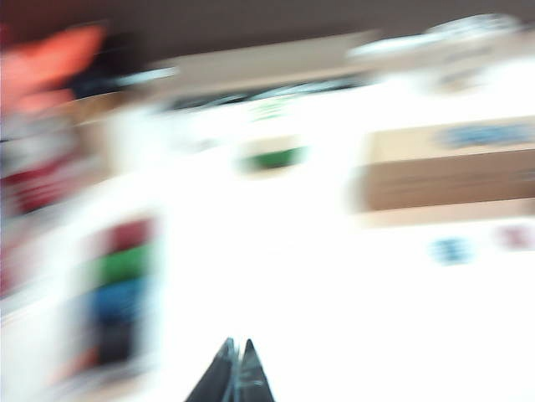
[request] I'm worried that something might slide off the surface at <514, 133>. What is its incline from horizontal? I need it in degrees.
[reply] 2 deg
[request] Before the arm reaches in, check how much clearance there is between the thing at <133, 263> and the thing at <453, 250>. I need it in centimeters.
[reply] 28.5 cm
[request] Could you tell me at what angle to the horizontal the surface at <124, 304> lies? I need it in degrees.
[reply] 26 deg
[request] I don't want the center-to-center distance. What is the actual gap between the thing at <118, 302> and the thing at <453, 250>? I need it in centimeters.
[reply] 28.3 cm
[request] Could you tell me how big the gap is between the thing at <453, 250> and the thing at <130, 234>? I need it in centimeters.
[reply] 29.3 cm
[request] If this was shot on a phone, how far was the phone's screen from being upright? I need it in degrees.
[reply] 42 deg
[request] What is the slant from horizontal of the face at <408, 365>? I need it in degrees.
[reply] 0 deg
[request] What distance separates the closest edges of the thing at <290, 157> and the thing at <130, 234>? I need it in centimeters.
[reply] 15.5 cm
